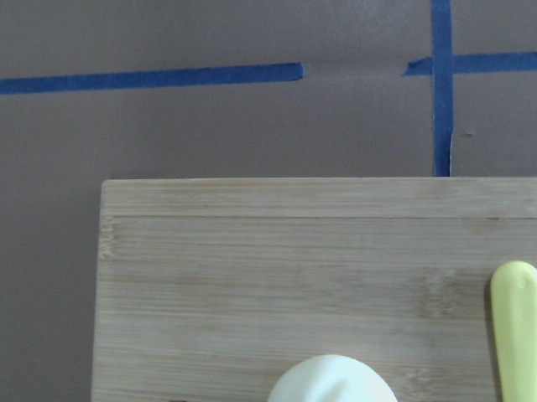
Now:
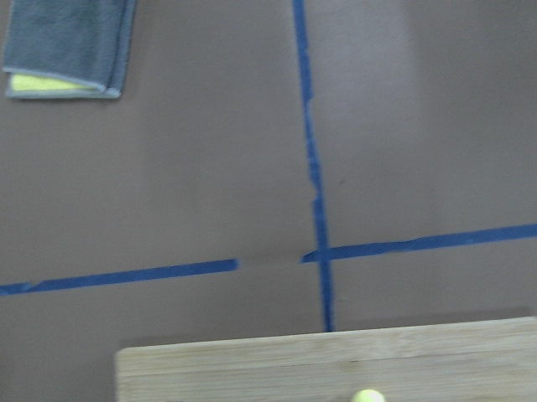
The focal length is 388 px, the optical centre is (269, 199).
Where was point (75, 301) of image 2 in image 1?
[46, 112]
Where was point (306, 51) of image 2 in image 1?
out of view
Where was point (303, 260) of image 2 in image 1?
[408, 71]
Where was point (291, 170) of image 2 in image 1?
out of view
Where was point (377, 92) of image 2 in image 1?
out of view
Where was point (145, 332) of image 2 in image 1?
[149, 164]
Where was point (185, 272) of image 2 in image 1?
[221, 79]
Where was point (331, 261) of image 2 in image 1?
[455, 76]
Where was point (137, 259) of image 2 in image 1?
[148, 55]
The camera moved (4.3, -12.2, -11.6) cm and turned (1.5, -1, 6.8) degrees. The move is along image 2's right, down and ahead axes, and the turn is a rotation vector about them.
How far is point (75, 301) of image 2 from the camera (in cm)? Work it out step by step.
Match in image 1: (46, 112)
Lens distortion: small
With the camera's turn undone = (46, 112) rotated by (-1.5, 1, -6.8) degrees = (48, 150)
Parallax in y = 150 − 301 = -151 px
Pixels from centre = 150 − 199 = -49 px
Depth = (focal length × move down − pixels from centre × move ahead) / parallax = (388 × (-12.2) − (-49) × (-11.6)) / (-151) = (-4733.6 − 568.4) / (-151) = -5302 / (-151) = 35.1 cm
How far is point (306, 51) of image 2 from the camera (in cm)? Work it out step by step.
Match in image 1: out of view, so can't triangulate
Depth by eye ≈ 33.8 cm
